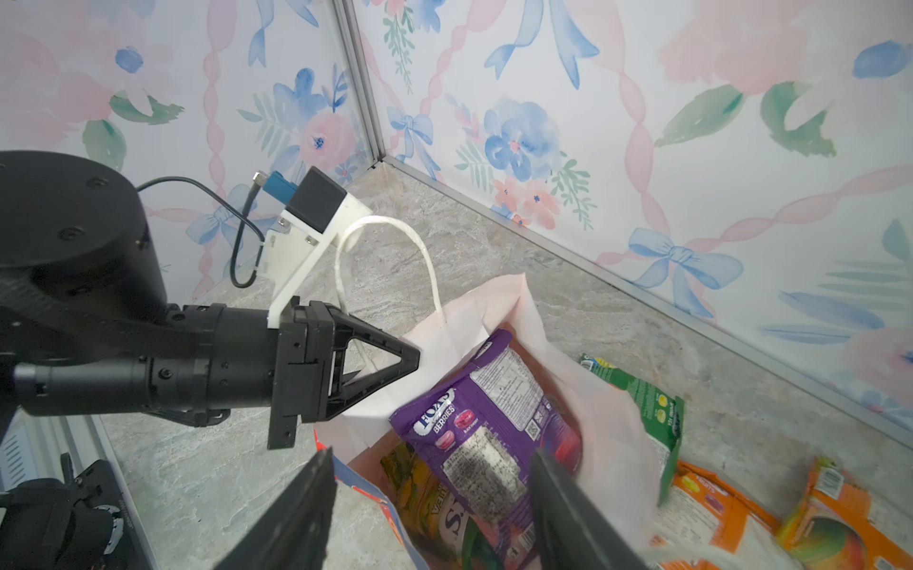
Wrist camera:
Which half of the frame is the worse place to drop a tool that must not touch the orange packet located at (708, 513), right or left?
Right.
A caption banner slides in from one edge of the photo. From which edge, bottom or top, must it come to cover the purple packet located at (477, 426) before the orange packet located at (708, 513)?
Top.
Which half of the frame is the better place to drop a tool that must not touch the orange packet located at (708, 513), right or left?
Left.
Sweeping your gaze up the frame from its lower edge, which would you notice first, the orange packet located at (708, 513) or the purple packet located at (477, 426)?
The orange packet.
